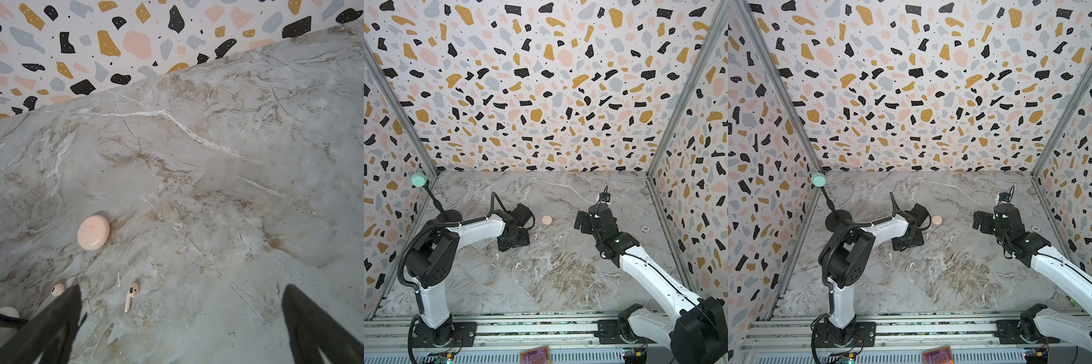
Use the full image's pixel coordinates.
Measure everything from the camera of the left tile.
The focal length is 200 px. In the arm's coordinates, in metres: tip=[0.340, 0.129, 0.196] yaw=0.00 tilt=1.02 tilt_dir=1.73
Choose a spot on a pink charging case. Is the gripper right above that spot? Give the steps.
Pink charging case: at (93, 232)
Going straight down, the gripper lands at: (217, 302)
Error right in the picture ~ -0.173 m
Error up in the picture ~ 0.087 m
Picture right, in the arm's axes = (cos(yaw), sin(yaw)) = (cos(0.00), sin(0.00)) = (1.000, 0.000)
Picture up, in the arm's axes = (-sin(yaw), cos(yaw)) = (0.000, 1.000)
Move = error right * picture right + error up * picture up = -0.173 * (1.000, 0.000) + 0.087 * (0.000, 1.000) = (-0.173, 0.087) m
Target = tip + move = (0.340, 0.129) + (-0.173, 0.087) = (0.167, 0.216) m
Distance to move = sqrt((-0.173)**2 + 0.087**2) = 0.194 m
Lined up (within 0.02 m)? 0.194 >= 0.02, so no
